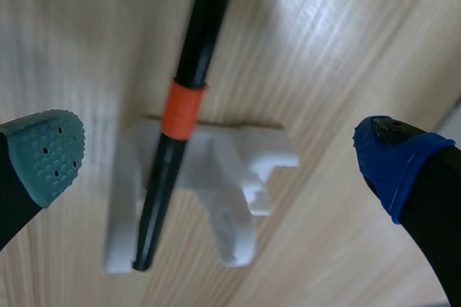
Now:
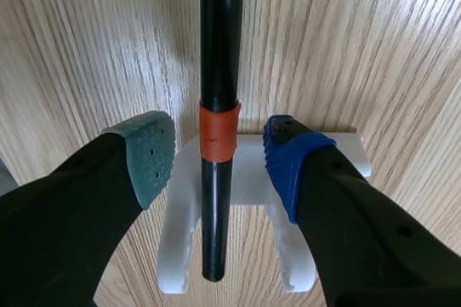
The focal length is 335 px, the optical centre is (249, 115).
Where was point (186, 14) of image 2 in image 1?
[160, 0]
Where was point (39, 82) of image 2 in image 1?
out of view
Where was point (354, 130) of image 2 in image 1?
[283, 128]
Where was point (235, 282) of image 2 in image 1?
[140, 287]
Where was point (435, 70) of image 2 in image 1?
[350, 82]
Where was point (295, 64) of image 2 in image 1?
[246, 62]
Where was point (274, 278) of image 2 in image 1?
[182, 279]
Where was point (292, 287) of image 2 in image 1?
[234, 260]
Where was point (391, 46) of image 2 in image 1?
[323, 58]
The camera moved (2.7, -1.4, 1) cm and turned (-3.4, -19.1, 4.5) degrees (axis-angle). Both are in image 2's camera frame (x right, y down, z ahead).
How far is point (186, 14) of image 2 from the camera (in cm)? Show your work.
Same point in image 1: (160, 0)
Lens distortion: small
Without the rotation = (160, 0) rotated by (3.4, 19.1, -4.5) degrees = (264, -15)
Disparity in x = 264 − 186 = 78 px
Pixels from centre = 264 − 249 = 15 px
Depth = (focal length × move right − pixels from centre × move ahead) / disparity = (335 × 2.7 − 15 × 1) / 78 = (904.5 − 15) / 78 = 889.5 / 78 = 11.4 cm
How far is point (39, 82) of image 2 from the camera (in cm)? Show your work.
Same point in image 1: out of view, so can't triangulate
Depth by eye ≈ 13.5 cm
